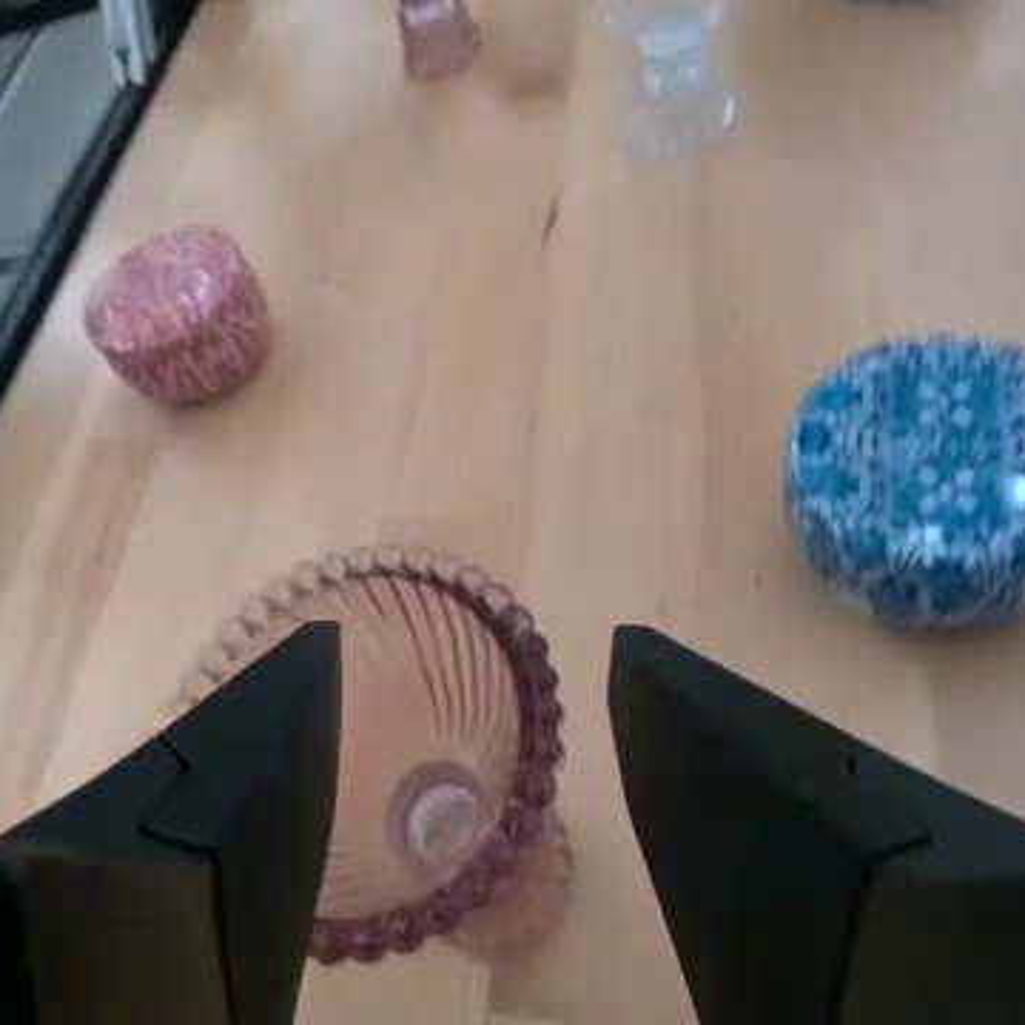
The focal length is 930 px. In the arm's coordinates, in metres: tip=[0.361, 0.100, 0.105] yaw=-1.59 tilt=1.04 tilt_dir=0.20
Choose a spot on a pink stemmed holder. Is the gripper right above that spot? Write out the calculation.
Pink stemmed holder: at (445, 770)
Where the gripper would land: (551, 763)
Error right in the picture ≈ -0.022 m
Error up in the picture ≈ 0.009 m
Picture right, in the arm's axes = (cos(yaw), sin(yaw)) = (cos(-1.59), sin(-1.59)) = (-0.019, -1.000)
Picture up, in the arm's axes = (-sin(yaw), cos(yaw)) = (1.000, -0.019)
Move = error right · picture right + error up · picture up = -0.022 · (-0.019, -1.000) + 0.009 · (1.000, -0.019) = (0.009, 0.022) m
New position = tip + move = (0.361, 0.100) + (0.009, 0.022) = (0.370, 0.122) m
Distance to move = √(0.009² + 0.022²) = 0.024 m
Lined up (within 0.02 m)? 0.024 ≥ 0.02, so no
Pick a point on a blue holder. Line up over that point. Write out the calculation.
Blue holder: at (952, 439)
Where the gripper would land: (551, 763)
Error right in the picture ≈ 0.084 m
Error up in the picture ≈ 0.078 m
Picture right, in the arm's axes = (cos(yaw), sin(yaw)) = (cos(-1.59), sin(-1.59)) = (-0.019, -1.000)
Picture up, in the arm's axes = (-sin(yaw), cos(yaw)) = (1.000, -0.019)
Move = error right · picture right + error up · picture up = 0.084 · (-0.019, -1.000) + 0.078 · (1.000, -0.019) = (0.076, -0.085) m
New position = tip + move = (0.361, 0.100) + (0.076, -0.085) = (0.437, 0.015) m
Distance to move = √(0.076² + (-0.085)²) = 0.114 m
Lined up before moving (within 0.02 m)? 0.114 ≥ 0.02, so no
